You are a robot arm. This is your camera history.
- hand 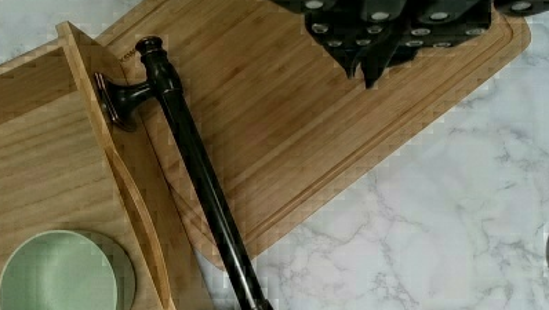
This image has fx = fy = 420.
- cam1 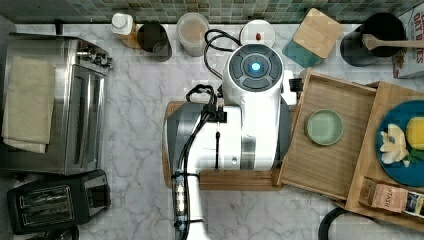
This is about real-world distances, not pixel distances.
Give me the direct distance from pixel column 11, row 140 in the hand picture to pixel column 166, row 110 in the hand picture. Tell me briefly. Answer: About 0.199 metres.
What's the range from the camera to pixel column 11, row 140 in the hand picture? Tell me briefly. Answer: About 0.457 metres from the camera.
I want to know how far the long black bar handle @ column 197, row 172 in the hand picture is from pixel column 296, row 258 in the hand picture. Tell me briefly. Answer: About 0.151 metres apart.
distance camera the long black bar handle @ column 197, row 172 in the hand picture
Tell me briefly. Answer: Looks like 0.365 metres.
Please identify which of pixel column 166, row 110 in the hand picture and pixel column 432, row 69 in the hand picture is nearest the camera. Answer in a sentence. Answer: That would be pixel column 166, row 110 in the hand picture.
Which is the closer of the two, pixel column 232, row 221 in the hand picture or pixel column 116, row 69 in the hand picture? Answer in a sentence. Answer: Pixel column 232, row 221 in the hand picture is closer to the camera.
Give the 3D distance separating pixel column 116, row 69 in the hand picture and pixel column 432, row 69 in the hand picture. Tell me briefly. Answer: That's roughly 0.331 metres.
